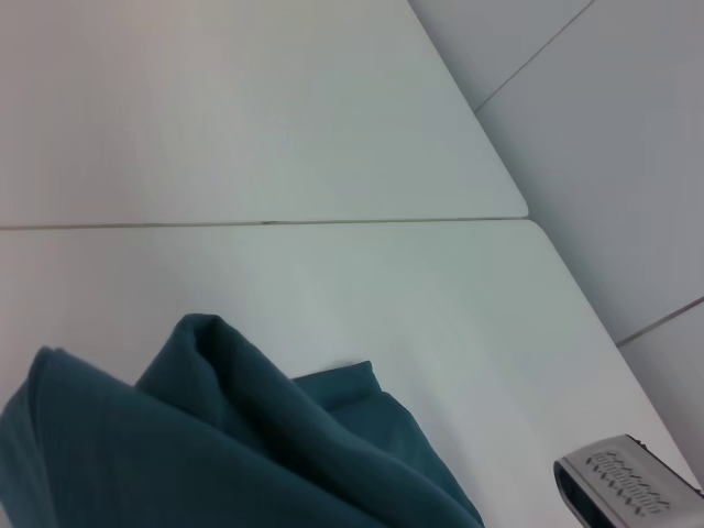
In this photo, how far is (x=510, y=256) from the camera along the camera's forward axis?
31.50 inches

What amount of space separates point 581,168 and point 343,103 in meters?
0.335

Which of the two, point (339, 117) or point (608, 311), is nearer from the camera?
point (339, 117)

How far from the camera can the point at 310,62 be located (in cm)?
75.2

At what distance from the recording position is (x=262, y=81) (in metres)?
0.673

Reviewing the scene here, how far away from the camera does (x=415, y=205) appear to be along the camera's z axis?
2.392 ft

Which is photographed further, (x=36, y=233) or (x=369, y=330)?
(x=369, y=330)

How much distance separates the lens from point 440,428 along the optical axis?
1.840 feet

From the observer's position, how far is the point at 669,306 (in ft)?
2.676

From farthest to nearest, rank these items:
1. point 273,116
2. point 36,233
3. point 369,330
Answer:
point 273,116
point 369,330
point 36,233

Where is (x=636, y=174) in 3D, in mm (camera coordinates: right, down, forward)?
(355, -115, 824)

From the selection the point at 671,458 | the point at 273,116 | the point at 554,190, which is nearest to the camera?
the point at 273,116

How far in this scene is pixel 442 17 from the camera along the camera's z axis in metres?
0.989

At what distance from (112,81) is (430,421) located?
37.9 cm

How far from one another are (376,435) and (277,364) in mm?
92

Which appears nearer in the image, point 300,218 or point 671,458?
point 300,218

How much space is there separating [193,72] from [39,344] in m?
0.318

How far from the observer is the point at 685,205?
790 millimetres

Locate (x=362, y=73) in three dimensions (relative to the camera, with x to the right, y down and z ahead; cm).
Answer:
(2.1, -23.7, 81.5)

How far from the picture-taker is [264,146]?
0.619 meters

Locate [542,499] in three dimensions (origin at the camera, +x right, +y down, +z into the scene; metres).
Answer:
(0.173, 0.204, 0.593)

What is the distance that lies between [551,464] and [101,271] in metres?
0.436

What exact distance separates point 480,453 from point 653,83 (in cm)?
50.4
